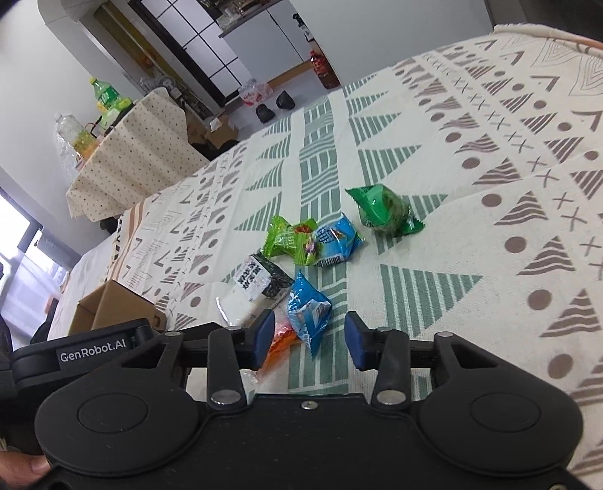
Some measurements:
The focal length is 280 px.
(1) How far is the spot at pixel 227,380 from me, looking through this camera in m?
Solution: Approximately 0.063 m.
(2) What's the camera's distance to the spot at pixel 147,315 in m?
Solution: It's 0.300 m away.
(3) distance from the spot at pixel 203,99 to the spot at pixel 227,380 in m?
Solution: It comes to 3.557 m.
